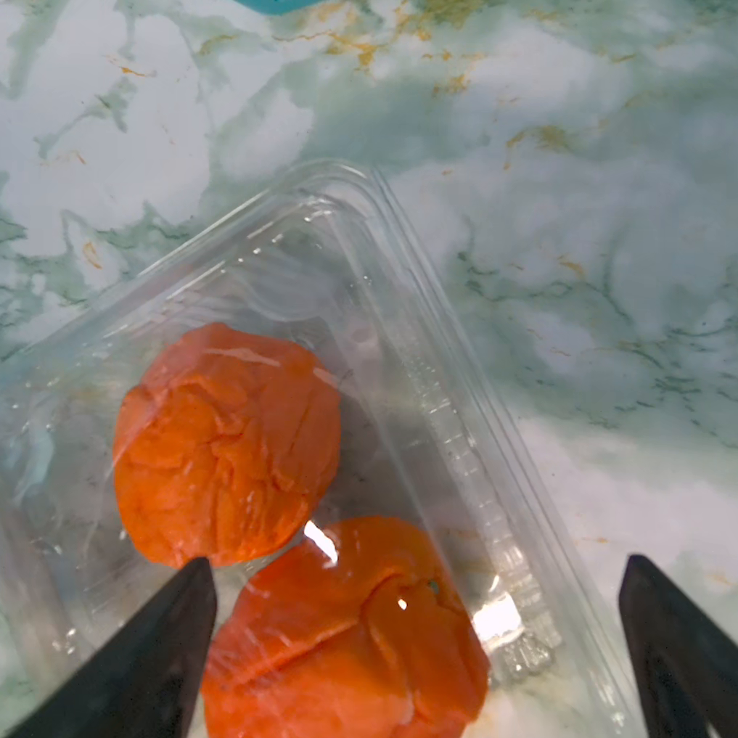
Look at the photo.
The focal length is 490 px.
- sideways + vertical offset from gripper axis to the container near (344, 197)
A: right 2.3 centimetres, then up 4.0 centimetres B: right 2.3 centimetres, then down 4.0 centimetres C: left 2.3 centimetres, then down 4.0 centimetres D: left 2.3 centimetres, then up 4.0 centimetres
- D: left 2.3 centimetres, then up 4.0 centimetres
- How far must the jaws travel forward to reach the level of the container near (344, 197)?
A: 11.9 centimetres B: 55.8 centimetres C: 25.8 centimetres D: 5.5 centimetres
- A: 11.9 centimetres
